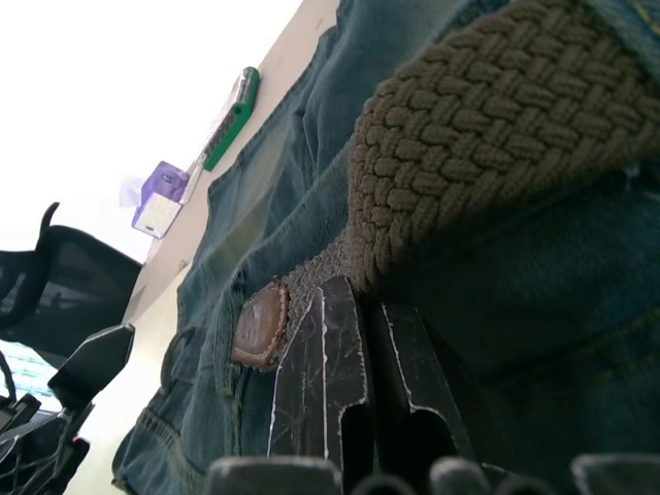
Depth reading at the surface at (504,121)? 71 mm
Which has the lower depth value, the surface at (454,151) or the surface at (305,134)? The surface at (454,151)
Do you think the surface at (606,353) or the surface at (243,344) is closer to the camera? The surface at (606,353)
Which is closer to where the photo was taken from, the surface at (588,33) or the surface at (253,437)? The surface at (588,33)
